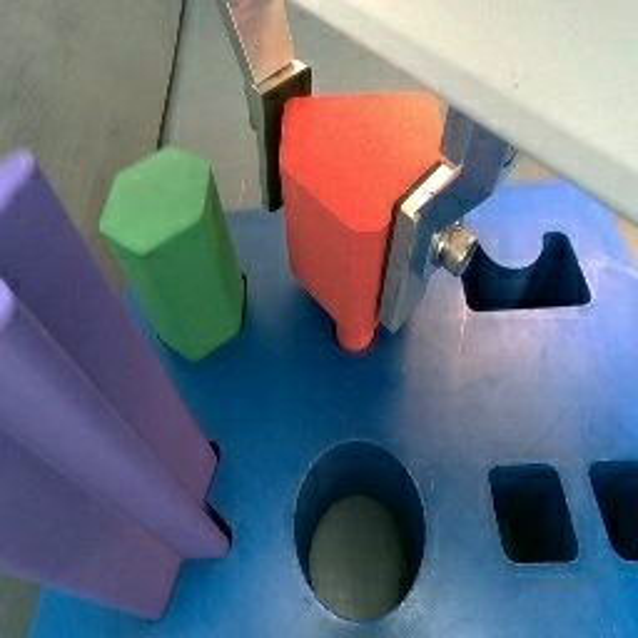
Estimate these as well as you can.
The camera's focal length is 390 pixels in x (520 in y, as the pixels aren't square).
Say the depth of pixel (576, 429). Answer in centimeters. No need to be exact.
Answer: approx. 14cm
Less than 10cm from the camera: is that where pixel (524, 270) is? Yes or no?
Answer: no
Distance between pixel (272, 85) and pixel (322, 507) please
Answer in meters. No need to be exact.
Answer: approx. 0.12m
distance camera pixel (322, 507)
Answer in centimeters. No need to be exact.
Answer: approx. 16cm
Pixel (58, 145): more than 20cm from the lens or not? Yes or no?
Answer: yes
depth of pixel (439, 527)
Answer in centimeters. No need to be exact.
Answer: approx. 13cm
